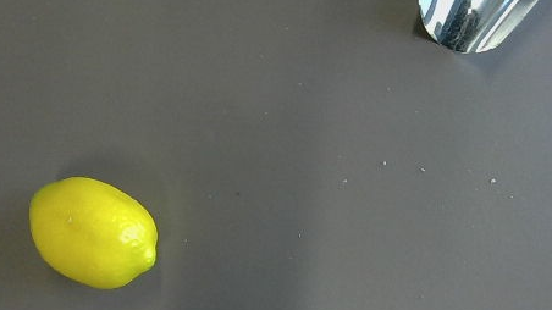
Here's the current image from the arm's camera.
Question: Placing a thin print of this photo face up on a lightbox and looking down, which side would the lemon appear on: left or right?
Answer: Left.

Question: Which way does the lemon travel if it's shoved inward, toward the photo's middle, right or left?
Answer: Right.

